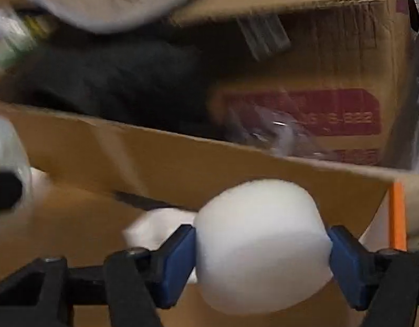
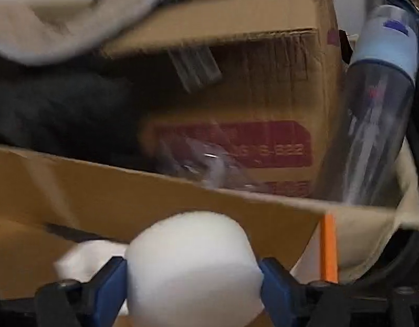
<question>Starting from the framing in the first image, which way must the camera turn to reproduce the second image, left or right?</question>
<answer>right</answer>
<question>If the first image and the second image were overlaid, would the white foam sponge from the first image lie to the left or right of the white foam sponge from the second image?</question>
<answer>right</answer>
